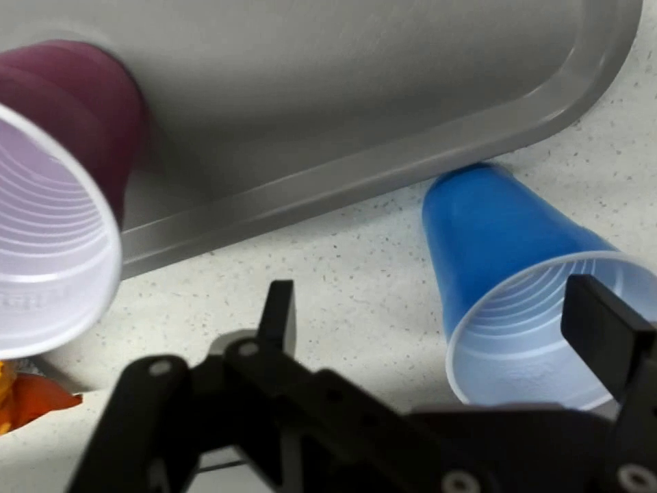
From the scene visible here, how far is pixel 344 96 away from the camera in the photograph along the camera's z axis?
0.251 meters

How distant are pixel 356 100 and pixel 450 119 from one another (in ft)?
0.172

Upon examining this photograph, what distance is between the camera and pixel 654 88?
269 millimetres

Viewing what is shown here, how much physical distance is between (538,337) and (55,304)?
0.209 m

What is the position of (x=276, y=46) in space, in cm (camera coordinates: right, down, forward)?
(-2.5, -9.4, 23.4)

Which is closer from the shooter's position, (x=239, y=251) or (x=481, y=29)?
(x=481, y=29)

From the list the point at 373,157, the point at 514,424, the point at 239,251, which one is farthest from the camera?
the point at 239,251

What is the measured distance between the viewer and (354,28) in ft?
0.767

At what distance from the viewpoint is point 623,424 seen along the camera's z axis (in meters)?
0.080

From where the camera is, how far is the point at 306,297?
0.324 m

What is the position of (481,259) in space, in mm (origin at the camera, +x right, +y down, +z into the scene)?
(62, 5, 202)

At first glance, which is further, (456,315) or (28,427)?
(28,427)

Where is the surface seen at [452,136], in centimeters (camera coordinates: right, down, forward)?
(6.6, -5.8, 26.2)

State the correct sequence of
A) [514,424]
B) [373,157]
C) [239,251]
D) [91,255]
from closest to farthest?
1. [514,424]
2. [91,255]
3. [373,157]
4. [239,251]

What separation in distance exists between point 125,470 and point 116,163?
120mm

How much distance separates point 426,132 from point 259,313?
15.5 centimetres

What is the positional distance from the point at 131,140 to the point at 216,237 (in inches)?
3.07

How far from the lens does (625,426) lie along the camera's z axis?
79 millimetres

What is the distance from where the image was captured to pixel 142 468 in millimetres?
80

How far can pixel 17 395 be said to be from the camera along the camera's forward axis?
0.296 meters

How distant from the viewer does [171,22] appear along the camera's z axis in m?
0.224

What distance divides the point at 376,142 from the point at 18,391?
9.95 inches

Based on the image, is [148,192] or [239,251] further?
[239,251]
